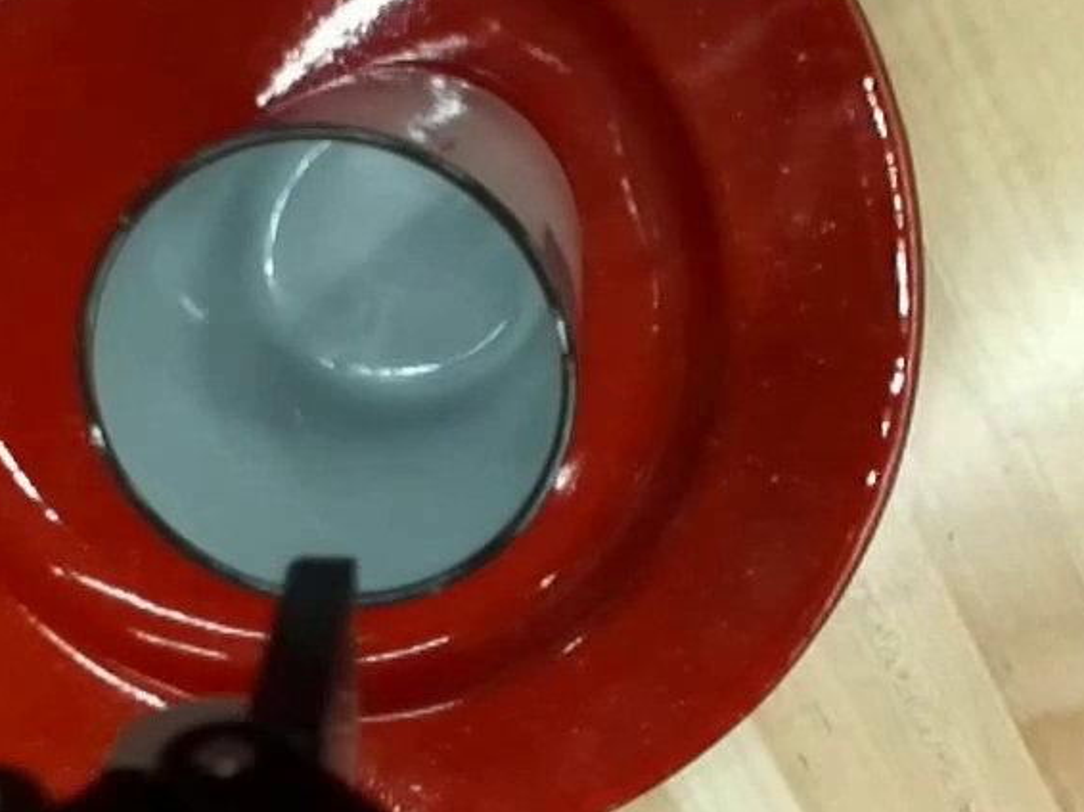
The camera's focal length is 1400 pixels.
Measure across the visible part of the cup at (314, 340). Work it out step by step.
Physical size ≈ 7.3 cm
Opposite edges: (212, 149), (444, 583)
Size in pixels = √((444 - 212)² + (583 - 149)²) = 492 px
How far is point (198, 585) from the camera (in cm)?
32.5
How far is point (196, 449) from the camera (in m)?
0.232
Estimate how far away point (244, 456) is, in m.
0.245
